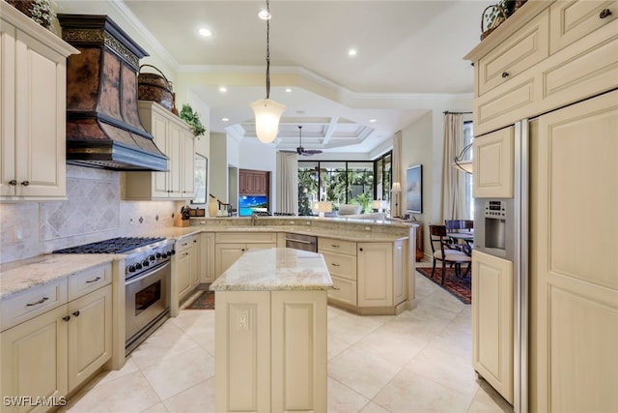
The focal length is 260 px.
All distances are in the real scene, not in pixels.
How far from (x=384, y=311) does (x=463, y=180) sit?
376cm

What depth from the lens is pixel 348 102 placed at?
17.4 feet

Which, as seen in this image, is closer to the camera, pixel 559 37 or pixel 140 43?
pixel 559 37

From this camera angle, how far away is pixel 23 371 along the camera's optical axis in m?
1.40

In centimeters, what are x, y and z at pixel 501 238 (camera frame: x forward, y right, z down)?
(185, 138, 23)

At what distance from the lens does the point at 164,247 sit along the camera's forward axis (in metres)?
2.81

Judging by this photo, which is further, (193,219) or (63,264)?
(193,219)

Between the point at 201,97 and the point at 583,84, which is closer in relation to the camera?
the point at 583,84

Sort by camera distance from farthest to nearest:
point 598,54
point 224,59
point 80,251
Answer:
point 224,59 > point 80,251 > point 598,54

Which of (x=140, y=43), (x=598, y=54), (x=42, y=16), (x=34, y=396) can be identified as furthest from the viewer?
(x=140, y=43)

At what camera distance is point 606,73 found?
1161mm

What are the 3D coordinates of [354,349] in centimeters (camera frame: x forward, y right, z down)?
(244, 43, 135)

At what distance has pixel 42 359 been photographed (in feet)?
4.95

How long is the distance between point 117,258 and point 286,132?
6.84 m

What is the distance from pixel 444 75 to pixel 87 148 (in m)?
5.28

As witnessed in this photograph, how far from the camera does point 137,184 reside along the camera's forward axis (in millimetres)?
3047

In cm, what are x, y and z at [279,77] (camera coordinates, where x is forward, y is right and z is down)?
(428, -49, -213)

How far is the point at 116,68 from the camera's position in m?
2.41

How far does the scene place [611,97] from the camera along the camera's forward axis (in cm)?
115

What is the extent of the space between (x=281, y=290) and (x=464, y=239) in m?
3.72

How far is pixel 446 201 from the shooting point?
18.0 feet

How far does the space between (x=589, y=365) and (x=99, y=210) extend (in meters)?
3.86

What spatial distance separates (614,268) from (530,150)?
731 millimetres
